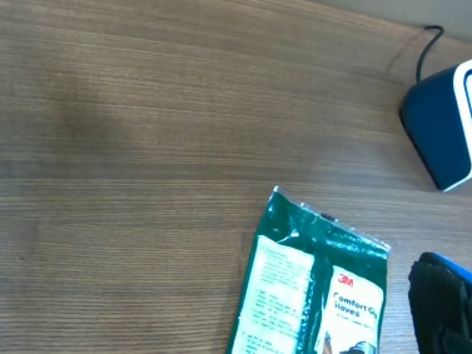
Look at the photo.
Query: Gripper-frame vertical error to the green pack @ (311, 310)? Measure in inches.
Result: 8.1 down
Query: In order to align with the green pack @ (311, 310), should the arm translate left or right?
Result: right
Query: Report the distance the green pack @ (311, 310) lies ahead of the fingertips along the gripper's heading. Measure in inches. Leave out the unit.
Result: 6.5
